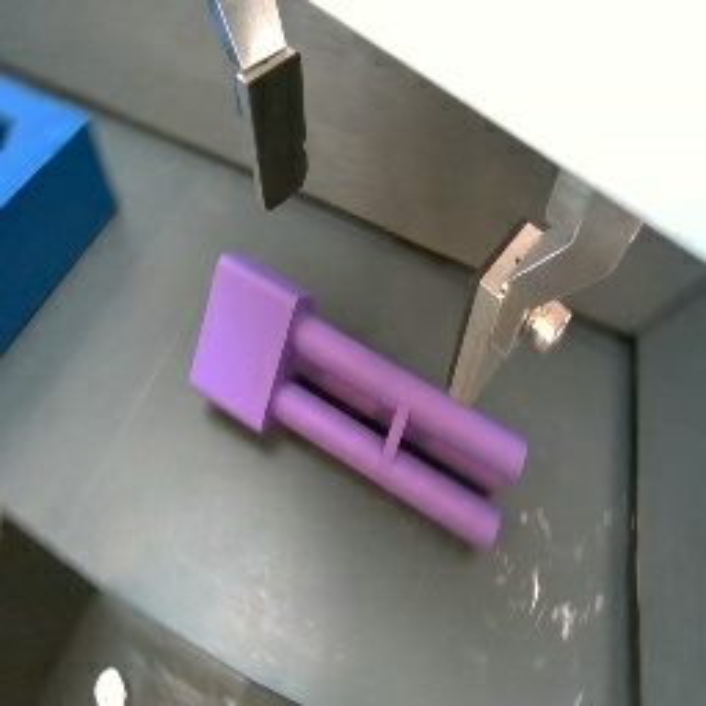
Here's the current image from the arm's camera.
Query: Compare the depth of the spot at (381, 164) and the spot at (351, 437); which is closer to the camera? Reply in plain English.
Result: Looking at the spot at (381, 164) and the spot at (351, 437), the camera sits closer to the spot at (351, 437).
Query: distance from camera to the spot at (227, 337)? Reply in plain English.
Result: The camera sees the spot at (227, 337) at a depth of 20.0 cm.
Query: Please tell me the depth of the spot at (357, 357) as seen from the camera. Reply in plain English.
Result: The depth at the spot at (357, 357) is 19.4 cm.
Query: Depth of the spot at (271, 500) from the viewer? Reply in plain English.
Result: The distance from the camera to the spot at (271, 500) is 20.7 cm.
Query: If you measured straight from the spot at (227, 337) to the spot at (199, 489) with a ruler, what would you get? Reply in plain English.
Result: The distance separating the spot at (227, 337) and the spot at (199, 489) is roughly 5.8 cm.
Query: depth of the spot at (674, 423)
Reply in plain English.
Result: The spot at (674, 423) has a depth from the camera of 21.5 cm.
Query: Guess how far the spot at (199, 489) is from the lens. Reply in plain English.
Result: The estimated depth of the spot at (199, 489) from the camera is 20.7 cm.
